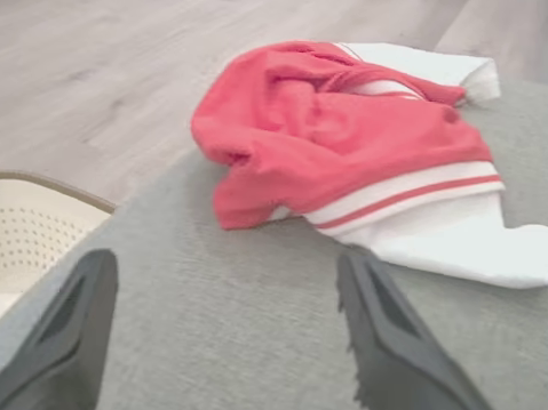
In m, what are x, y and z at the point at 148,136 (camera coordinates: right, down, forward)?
(-0.243, -0.132, 1.063)

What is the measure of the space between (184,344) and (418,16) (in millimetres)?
1748

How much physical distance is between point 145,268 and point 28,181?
1.509 ft

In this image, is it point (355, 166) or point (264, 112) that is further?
point (264, 112)

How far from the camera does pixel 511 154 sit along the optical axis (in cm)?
35.3

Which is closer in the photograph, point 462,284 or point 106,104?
point 462,284

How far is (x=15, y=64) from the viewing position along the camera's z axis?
4.177 ft

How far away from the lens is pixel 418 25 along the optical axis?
1.710 m

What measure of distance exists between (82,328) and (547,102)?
42.5cm

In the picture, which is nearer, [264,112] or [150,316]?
[150,316]

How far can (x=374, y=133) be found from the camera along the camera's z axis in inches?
11.45

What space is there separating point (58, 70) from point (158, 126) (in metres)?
0.354

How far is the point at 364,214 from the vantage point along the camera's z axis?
0.254m

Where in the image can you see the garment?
[362,146]

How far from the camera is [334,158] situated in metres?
0.259

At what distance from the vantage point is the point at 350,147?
0.285 metres

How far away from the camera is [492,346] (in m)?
0.231

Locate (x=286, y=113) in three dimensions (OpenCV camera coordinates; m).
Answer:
(0.006, -0.051, 0.315)
